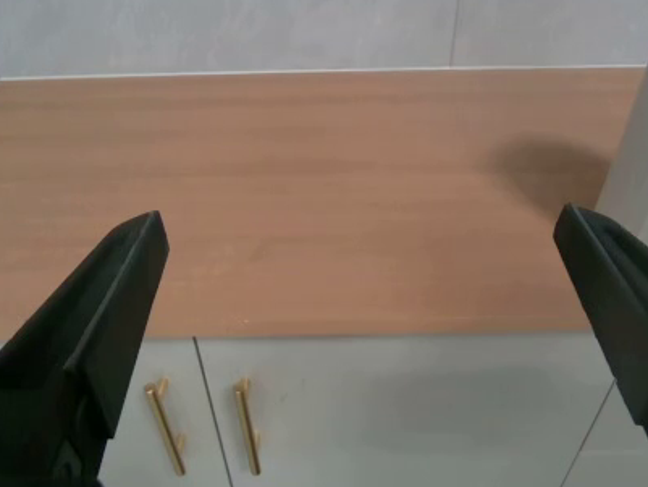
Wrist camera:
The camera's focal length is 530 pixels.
Input: Based on this photo, what's the distance between pixel (x=608, y=23) and pixel (x=524, y=258) in millimetres? Return JSON.
Output: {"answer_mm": 586}
Input: Out of pixel (x=524, y=258) and pixel (x=37, y=183), which one is the farther away? Return JSON.
Output: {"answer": "pixel (x=37, y=183)"}
Input: Is pixel (x=639, y=193) more than 300 millimetres from where the picture was taken? Return JSON.
Output: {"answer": true}
